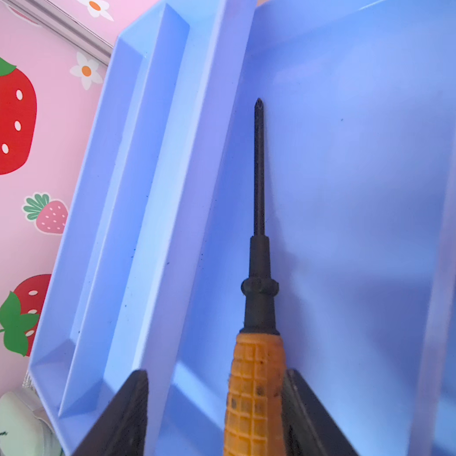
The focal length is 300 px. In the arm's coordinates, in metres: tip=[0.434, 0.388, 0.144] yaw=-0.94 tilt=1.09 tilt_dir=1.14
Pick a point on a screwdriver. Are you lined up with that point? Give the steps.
Screwdriver: at (255, 450)
Spot straight below the gripper: (259, 382)
Gap right in the image ~ -0.004 m
Gap up in the image ~ -0.021 m
Image right, in the arm's axes = (cos(yaw), sin(yaw)) = (cos(-0.94), sin(-0.94)) = (0.590, -0.808)
Image up, in the arm's axes = (-sin(yaw), cos(yaw)) = (0.808, 0.590)
Move = gap right * image right + gap up * image up = -0.004 * (0.590, -0.808) + (-0.021) * (0.808, 0.590) = (-0.019, -0.009) m
New position = tip + move = (0.434, 0.388) + (-0.019, -0.009) = (0.415, 0.379) m
Distance to move = sqrt((-0.019)**2 + (-0.009)**2) = 0.021 m
Lined up (within 0.02 m)? 0.021 >= 0.02, so no
